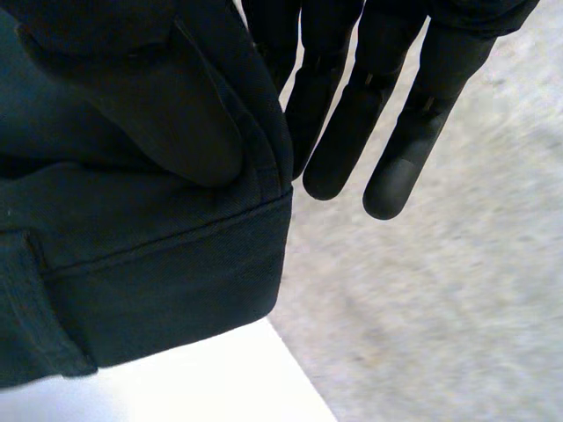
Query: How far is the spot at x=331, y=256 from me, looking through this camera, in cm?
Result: In camera coordinates, the spot at x=331, y=256 has a depth of 64.2 centimeters.
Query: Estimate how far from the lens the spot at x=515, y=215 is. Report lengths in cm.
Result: The camera is separated from the spot at x=515, y=215 by 53.4 centimeters.
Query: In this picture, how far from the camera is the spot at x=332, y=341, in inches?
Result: The spot at x=332, y=341 is at a depth of 25.2 inches.
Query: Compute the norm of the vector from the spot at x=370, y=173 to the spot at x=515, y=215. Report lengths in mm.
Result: The spot at x=370, y=173 and the spot at x=515, y=215 are 233 millimeters apart.
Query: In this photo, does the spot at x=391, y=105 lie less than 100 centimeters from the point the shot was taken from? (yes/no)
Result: Yes
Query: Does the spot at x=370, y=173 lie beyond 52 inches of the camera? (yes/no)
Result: No
